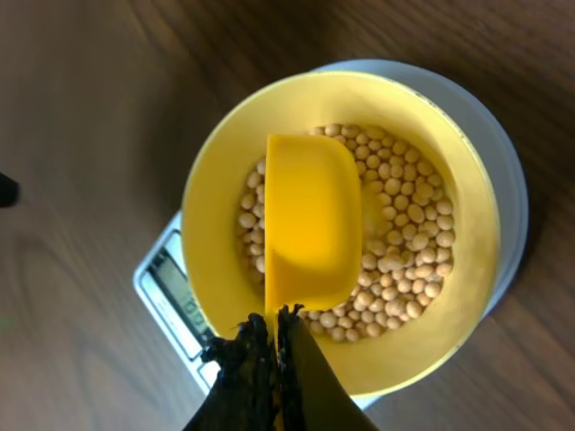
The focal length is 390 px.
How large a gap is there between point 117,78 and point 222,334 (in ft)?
0.75

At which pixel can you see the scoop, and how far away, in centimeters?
(310, 228), 12.1 centimeters

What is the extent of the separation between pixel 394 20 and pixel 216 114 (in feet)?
0.40

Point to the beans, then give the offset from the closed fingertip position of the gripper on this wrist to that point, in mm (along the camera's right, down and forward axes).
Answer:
(403, 240), offset (54, -24, 70)

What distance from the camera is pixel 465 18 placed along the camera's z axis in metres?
0.20

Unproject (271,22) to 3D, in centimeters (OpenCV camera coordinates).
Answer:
(-1.0, -12.2, 24.3)

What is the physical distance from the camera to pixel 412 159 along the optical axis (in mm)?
161

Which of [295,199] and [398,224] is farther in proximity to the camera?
[398,224]

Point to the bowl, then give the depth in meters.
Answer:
(471, 240), 0.145 meters

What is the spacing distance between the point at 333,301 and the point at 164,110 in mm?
210

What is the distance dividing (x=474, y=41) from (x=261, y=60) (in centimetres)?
12.0

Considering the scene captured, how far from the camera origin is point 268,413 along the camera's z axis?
0.199 feet

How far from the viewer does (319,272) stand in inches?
4.68

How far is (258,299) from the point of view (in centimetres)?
17.8

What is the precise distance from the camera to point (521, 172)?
17.4 cm

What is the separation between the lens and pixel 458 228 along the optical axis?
0.509 ft

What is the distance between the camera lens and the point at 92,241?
29.9 centimetres

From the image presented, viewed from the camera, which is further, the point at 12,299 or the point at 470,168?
the point at 12,299

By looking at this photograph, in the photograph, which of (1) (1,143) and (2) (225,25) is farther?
(1) (1,143)

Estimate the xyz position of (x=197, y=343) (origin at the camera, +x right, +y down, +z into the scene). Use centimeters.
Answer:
(-5.7, 8.0, 24.1)
